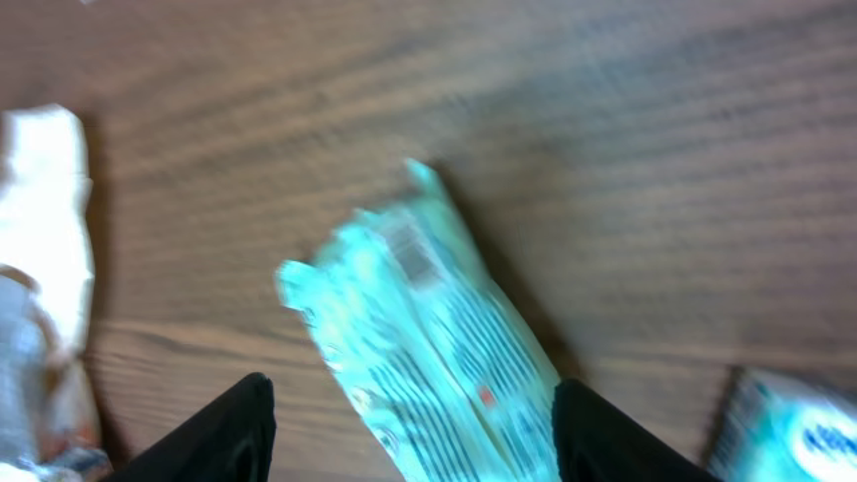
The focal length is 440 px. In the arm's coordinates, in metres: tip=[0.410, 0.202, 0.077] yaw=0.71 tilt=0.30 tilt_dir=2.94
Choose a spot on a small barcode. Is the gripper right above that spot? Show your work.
Small barcode: pixel (406, 243)
Where the gripper would land: (454, 316)
Error right in the picture ~ -0.017 m
Error up in the picture ~ 0.024 m
Picture right, in the arm's axes = (cos(yaw), sin(yaw)) = (cos(0.71), sin(0.71)) = (0.758, 0.652)
Picture up, in the arm's axes = (-sin(yaw), cos(yaw)) = (-0.652, 0.758)
Move = error right * picture right + error up * picture up = -0.017 * (0.758, 0.652) + 0.024 * (-0.652, 0.758) = (-0.029, 0.007) m
Target = tip + move = (0.410, 0.202) + (-0.029, 0.007) = (0.381, 0.209) m
Distance to move = sqrt((-0.029)**2 + 0.007**2) = 0.030 m
Lined up (within 0.02 m)? 0.030 >= 0.02, so no
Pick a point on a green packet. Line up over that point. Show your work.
Green packet: pixel (438, 363)
Where the gripper would land: (454, 316)
Error right in the picture ~ -0.004 m
Error up in the picture ~ -0.016 m
Picture right, in the arm's axes = (cos(yaw), sin(yaw)) = (cos(0.71), sin(0.71)) = (0.758, 0.652)
Picture up, in the arm's axes = (-sin(yaw), cos(yaw)) = (-0.652, 0.758)
Move = error right * picture right + error up * picture up = -0.004 * (0.758, 0.652) + (-0.016) * (-0.652, 0.758) = (0.007, -0.015) m
Target = tip + move = (0.410, 0.202) + (0.007, -0.015) = (0.417, 0.187) m
Distance to move = sqrt(0.007**2 + (-0.015)**2) = 0.017 m
Lined up to begin with (within 0.02 m)? 0.017 < 0.02, so yes
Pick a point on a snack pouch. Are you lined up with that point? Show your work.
Snack pouch: pixel (786, 441)
Where the gripper would land: (454, 316)
Error right in the picture ~ 0.112 m
Error up in the picture ~ -0.041 m
Picture right, in the arm's axes = (cos(yaw), sin(yaw)) = (cos(0.71), sin(0.71)) = (0.758, 0.652)
Picture up, in the arm's axes = (-sin(yaw), cos(yaw)) = (-0.652, 0.758)
Move = error right * picture right + error up * picture up = 0.112 * (0.758, 0.652) + (-0.041) * (-0.652, 0.758) = (0.112, 0.042) m
Target = tip + move = (0.410, 0.202) + (0.112, 0.042) = (0.522, 0.244) m
Distance to move = sqrt(0.112**2 + 0.042**2) = 0.120 m
Lined up (within 0.02 m)? 0.120 >= 0.02, so no
